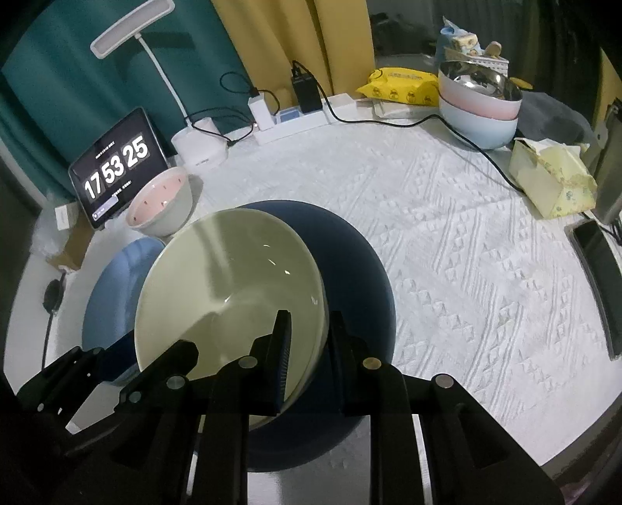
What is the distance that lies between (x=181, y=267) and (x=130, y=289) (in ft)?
0.66

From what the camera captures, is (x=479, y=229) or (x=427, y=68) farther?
(x=427, y=68)

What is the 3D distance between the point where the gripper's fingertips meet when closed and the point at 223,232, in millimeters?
73

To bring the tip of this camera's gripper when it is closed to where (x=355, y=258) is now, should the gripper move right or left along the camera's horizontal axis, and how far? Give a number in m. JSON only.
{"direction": "right", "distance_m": 0.024}

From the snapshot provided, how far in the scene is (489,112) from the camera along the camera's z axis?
17.7 centimetres

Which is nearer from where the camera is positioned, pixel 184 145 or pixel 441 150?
pixel 441 150

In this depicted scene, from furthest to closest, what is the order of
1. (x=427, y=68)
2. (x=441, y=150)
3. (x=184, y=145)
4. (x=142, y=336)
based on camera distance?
(x=427, y=68), (x=184, y=145), (x=441, y=150), (x=142, y=336)

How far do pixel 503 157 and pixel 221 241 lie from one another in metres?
0.35

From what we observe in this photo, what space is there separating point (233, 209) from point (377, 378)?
4.27 inches

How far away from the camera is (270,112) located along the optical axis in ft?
1.15

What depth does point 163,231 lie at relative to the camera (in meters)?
0.28

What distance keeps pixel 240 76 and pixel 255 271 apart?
0.43 m

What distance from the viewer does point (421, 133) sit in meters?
0.30

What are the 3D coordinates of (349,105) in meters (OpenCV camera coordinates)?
(0.070, -0.252, 0.348)

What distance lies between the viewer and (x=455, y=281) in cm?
17.6

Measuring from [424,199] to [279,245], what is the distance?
0.18m

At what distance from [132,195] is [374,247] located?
0.48 meters

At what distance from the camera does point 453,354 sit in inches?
5.75

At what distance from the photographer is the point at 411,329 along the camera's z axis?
0.550 ft

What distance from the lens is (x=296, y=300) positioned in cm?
15.1

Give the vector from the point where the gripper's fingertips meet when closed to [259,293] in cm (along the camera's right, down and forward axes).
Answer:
(-3.5, -0.8, 3.6)

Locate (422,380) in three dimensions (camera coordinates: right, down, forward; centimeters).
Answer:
(4.2, 4.6, 7.1)

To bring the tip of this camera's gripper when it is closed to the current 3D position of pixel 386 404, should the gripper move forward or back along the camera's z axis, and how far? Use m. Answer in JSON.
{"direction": "back", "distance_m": 0.071}

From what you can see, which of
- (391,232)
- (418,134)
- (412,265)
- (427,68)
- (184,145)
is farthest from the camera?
(427,68)

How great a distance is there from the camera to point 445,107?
0.23 meters

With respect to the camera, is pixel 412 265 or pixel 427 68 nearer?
pixel 412 265

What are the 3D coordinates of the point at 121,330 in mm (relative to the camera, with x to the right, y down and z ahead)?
(-242, 100, 228)
